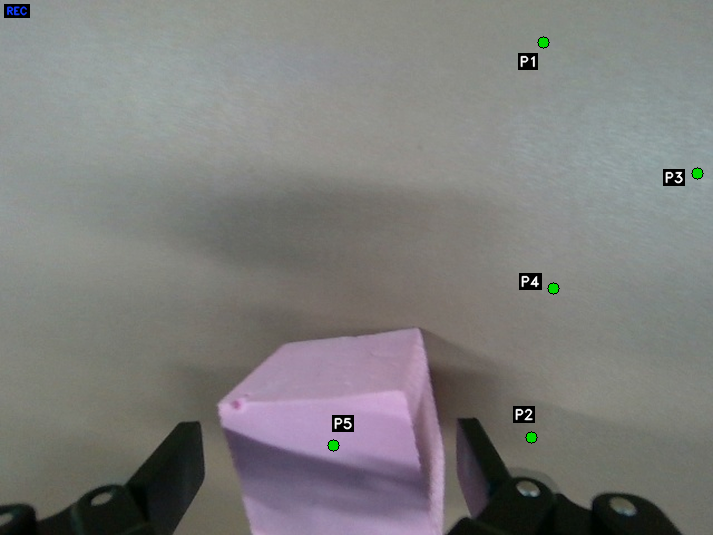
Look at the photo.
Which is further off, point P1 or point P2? Point P2
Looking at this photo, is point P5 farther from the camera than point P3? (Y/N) N
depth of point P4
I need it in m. 0.168 metres
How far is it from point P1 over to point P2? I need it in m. 0.154 metres
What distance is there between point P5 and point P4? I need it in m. 0.103 metres
